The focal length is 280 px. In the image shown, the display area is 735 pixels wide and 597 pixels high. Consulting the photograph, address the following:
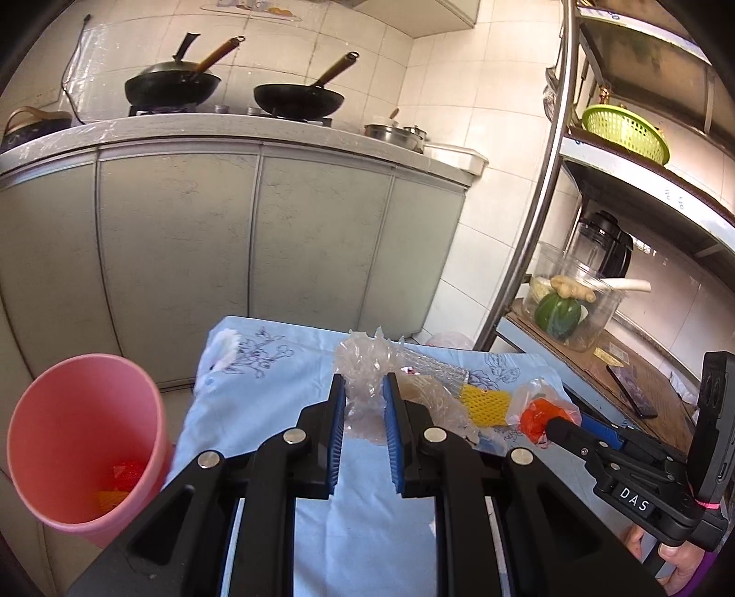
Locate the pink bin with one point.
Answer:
[78, 404]

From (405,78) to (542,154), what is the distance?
2.873 feet

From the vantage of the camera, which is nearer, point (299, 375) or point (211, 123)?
point (299, 375)

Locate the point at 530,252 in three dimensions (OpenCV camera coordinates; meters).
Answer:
(0.321, -0.114, 0.474)

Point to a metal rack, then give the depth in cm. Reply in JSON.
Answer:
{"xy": [542, 193], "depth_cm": 42.0}

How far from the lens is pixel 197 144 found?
0.443m

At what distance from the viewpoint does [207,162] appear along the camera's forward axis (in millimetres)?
480

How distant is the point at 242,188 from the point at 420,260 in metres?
0.684

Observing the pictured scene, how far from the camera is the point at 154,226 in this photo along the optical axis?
478 millimetres

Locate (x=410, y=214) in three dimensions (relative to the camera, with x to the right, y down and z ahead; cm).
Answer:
(14.9, -31.9, 88.4)

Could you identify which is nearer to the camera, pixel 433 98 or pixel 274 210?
pixel 274 210

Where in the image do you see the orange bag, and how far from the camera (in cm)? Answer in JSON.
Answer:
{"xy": [538, 410], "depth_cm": 16.1}

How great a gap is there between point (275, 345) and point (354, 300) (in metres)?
0.631

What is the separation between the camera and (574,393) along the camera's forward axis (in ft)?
1.338

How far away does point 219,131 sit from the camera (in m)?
0.446

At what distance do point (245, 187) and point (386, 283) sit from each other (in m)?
0.580

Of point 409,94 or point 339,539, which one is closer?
point 339,539

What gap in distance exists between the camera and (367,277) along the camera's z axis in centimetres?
92.7

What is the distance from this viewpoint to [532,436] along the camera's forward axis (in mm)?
165

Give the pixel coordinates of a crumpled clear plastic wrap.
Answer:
(367, 363)

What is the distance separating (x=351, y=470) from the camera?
22.5 cm

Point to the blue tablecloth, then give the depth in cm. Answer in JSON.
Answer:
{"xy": [257, 413], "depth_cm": 25.1}
